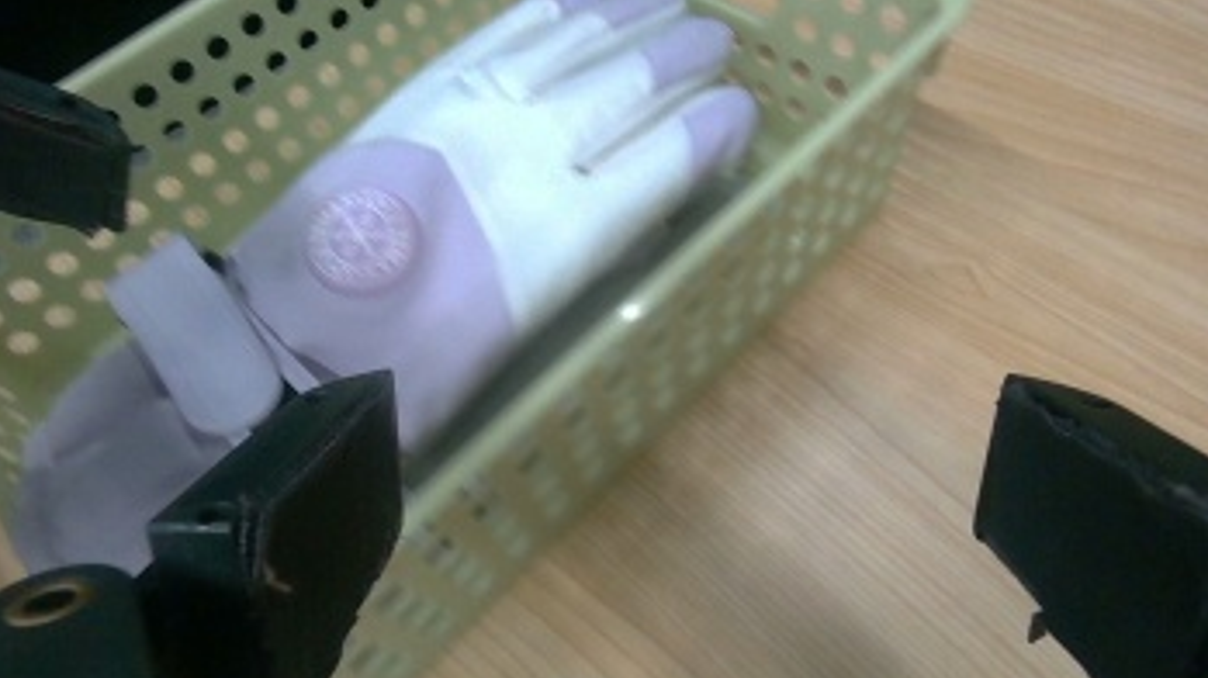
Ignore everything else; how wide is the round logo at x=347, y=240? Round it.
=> roughly 3 centimeters
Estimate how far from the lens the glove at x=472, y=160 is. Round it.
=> roughly 21 centimeters
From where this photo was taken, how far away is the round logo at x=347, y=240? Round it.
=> roughly 20 centimeters
